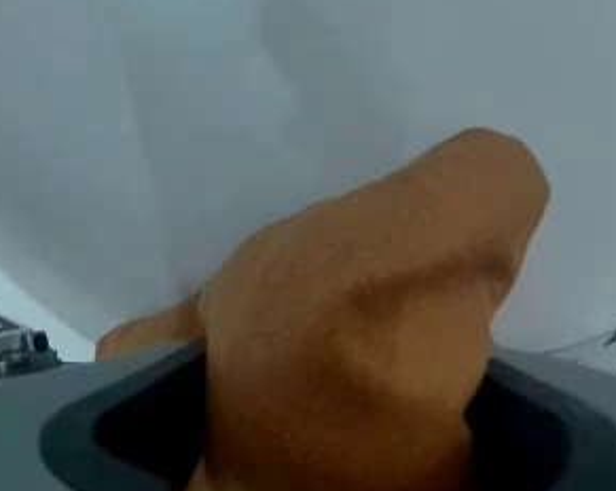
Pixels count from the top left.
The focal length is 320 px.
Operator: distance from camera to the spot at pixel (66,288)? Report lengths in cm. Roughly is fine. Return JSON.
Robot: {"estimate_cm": 24}
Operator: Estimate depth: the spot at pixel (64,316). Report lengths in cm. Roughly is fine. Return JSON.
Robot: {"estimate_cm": 30}
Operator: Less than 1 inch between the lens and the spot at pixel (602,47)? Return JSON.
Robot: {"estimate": false}
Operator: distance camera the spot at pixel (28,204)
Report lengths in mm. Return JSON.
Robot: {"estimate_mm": 167}
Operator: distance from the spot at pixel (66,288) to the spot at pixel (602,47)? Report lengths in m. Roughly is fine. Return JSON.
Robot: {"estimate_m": 0.35}
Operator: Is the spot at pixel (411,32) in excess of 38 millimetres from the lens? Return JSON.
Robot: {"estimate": true}
